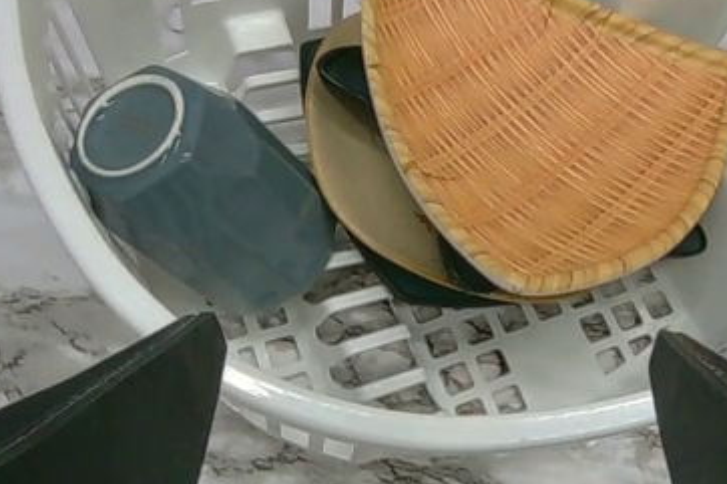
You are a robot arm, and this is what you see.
<question>If the dark teal cup tows the orange woven wedge behind it, which way is the pair heading in the image, right or left?</question>
<answer>left</answer>
<question>From the camera's view, the dark teal cup is not on which side of the orange woven wedge: right or left?</question>
<answer>right</answer>
